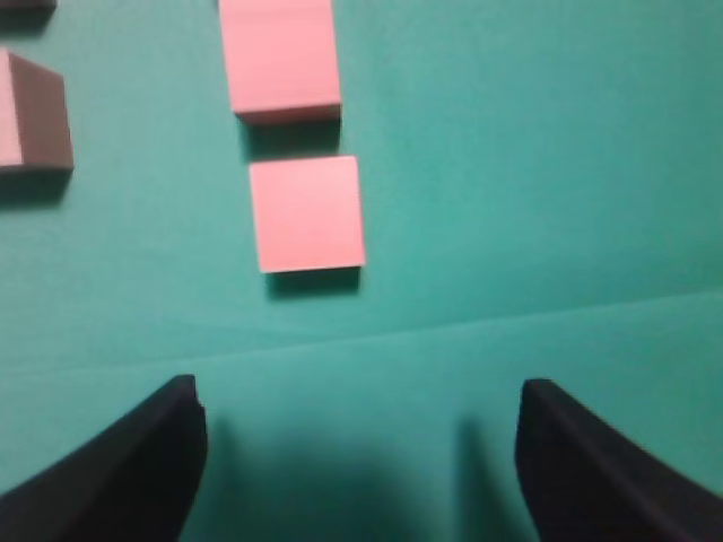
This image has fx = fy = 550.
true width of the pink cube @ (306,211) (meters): 0.029
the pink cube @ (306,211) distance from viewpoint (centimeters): 15.1
